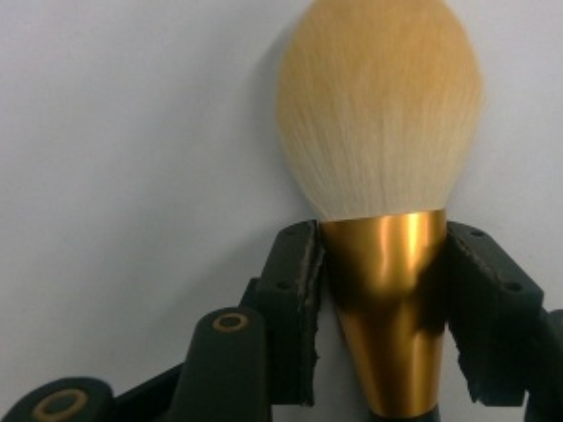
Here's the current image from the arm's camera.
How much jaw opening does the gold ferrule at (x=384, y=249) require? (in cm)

Approximately 2.1 centimetres.

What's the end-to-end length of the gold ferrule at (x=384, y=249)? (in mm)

Approximately 41 millimetres.

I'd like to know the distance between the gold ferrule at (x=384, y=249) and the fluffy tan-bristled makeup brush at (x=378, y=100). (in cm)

Approximately 2.7 centimetres.

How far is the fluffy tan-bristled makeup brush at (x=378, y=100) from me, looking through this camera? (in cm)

Approximately 6.9 centimetres.

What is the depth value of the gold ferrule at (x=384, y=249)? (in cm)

Approximately 7.7 centimetres.

